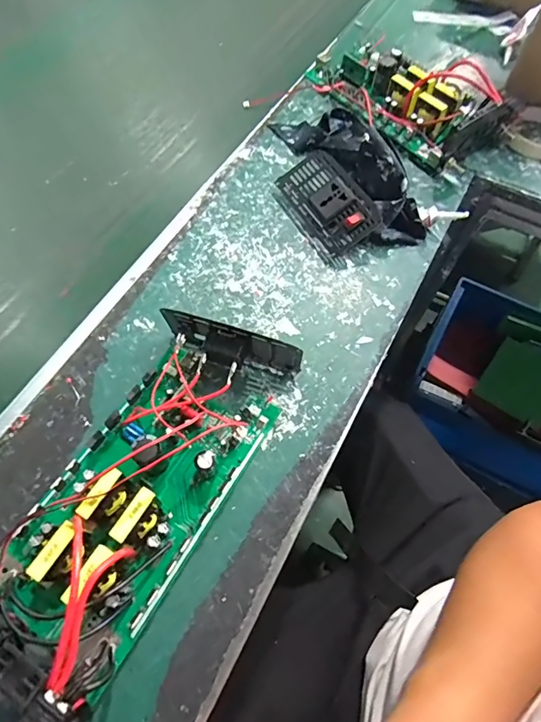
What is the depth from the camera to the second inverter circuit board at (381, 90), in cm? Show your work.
Edges: (317, 57), (460, 161)
Physical size across the line of sight: about 24.2 cm
Apparent size = sqrt((460 - 317)^2 + (161 - 57)^2) = 177 px
Focal length: about 430 px
Distance from the camera = focal length * physical size / apparent size = 430 * 24.2 / 177 = 58.8 cm
